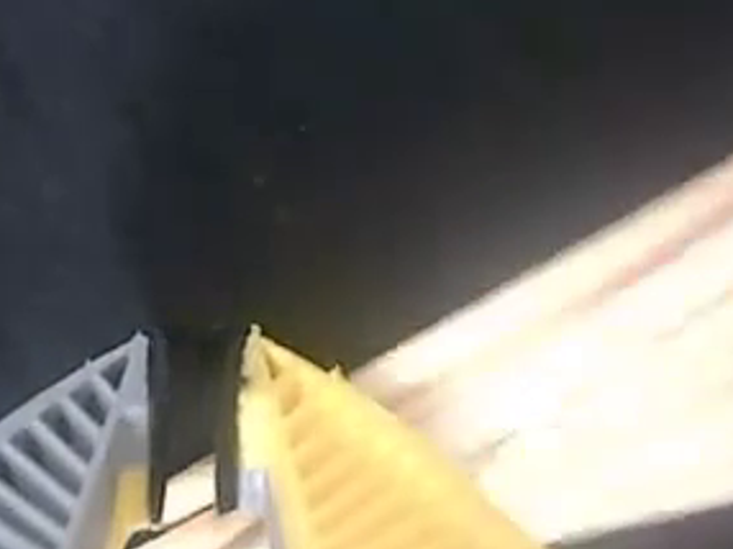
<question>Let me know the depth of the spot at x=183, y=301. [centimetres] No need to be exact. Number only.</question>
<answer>13</answer>
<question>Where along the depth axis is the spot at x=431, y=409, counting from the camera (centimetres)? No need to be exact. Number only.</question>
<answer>14</answer>
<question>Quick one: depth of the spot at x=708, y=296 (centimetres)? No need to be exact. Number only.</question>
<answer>13</answer>
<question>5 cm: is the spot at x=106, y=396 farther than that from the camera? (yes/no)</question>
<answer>Yes</answer>
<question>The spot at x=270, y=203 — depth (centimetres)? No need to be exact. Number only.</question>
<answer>12</answer>
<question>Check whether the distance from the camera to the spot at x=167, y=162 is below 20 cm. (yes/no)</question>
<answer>Yes</answer>
